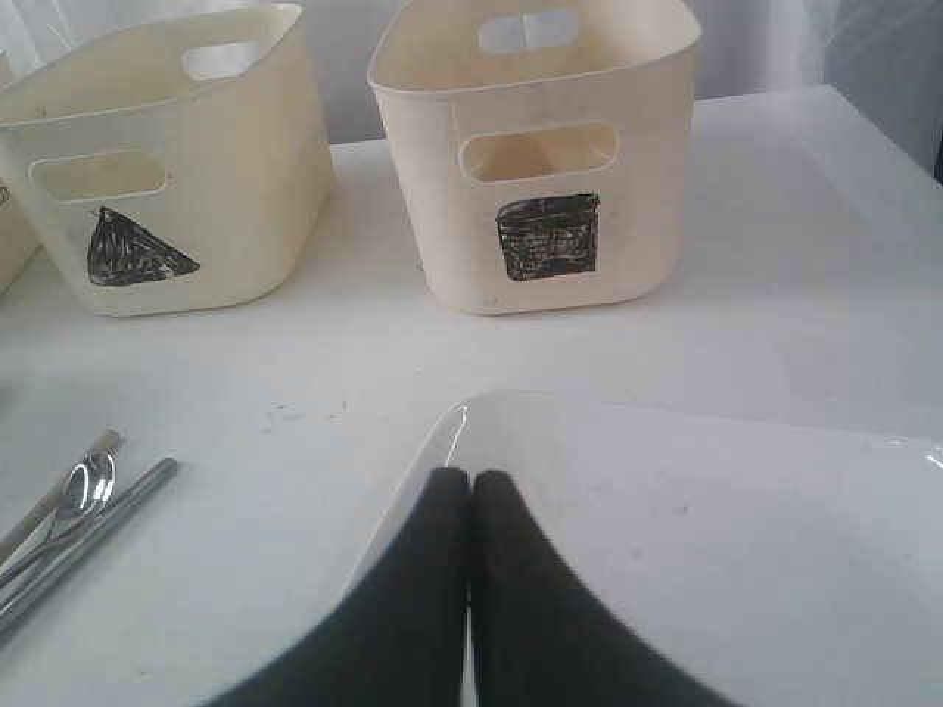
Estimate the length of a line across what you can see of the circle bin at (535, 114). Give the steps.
Actual size ≈ 15.9 cm
Edges: (394, 156), (685, 156)
Apparent size = 685 - 394 = 291 px
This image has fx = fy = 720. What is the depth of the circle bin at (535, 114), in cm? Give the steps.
Depth = focal length · actual size / apparent size = 720 · 15.9 / 291 = 39.3 cm
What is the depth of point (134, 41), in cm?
60.0
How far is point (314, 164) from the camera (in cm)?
60.8
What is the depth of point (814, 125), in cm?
62.3
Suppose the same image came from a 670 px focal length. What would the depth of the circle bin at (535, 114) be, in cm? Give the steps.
Depth = focal length · actual size / apparent size = 670 · 15.9 / 291 = 36.6 cm
